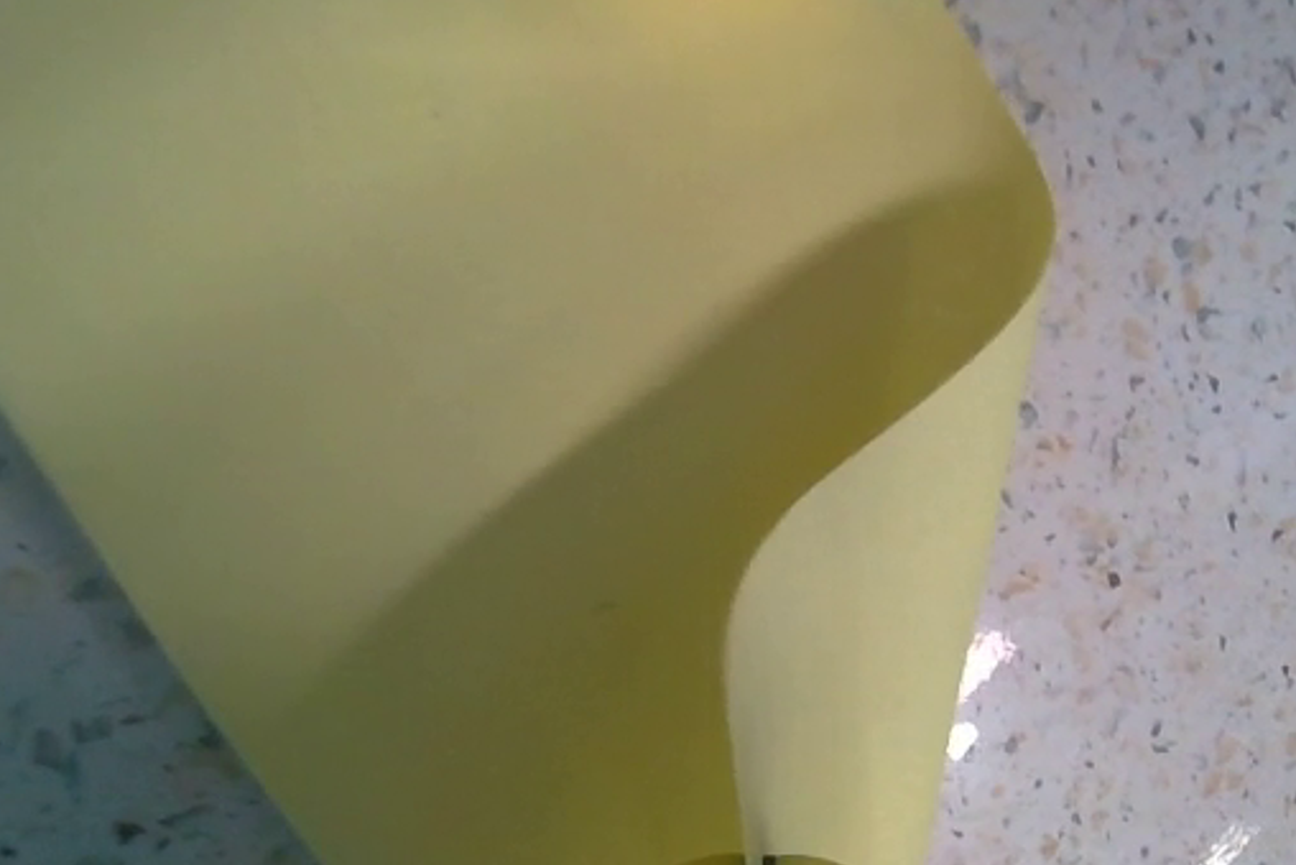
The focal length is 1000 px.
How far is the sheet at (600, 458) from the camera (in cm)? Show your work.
True size ≈ 9.9 cm
Edge pixels: (34, 458), (1006, 458)
Size in the image = 1006 - 34 = 972 px
Depth = focal length × true size / size in the image = 1000 × 9.9 / 972 = 10.2 cm
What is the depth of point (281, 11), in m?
0.087
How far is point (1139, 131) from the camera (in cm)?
12.6
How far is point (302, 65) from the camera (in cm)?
8.8
